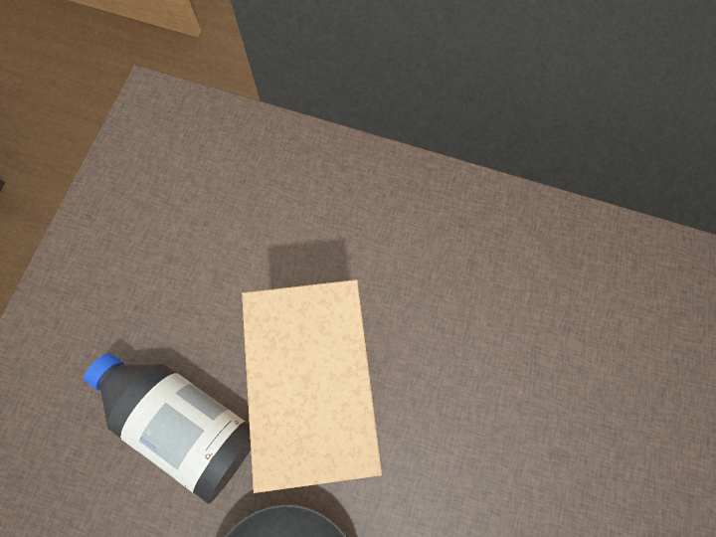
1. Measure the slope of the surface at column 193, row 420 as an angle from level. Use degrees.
30 deg
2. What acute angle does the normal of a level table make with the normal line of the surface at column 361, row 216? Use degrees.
0 deg
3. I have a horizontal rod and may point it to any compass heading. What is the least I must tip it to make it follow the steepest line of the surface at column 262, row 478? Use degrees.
0 deg
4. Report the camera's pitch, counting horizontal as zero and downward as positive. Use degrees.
75 deg
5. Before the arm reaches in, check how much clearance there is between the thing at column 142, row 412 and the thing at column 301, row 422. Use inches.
0.8 inches
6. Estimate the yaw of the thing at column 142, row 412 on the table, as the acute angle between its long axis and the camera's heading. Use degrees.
62 deg
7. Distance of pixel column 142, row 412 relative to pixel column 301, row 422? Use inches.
6.7 inches
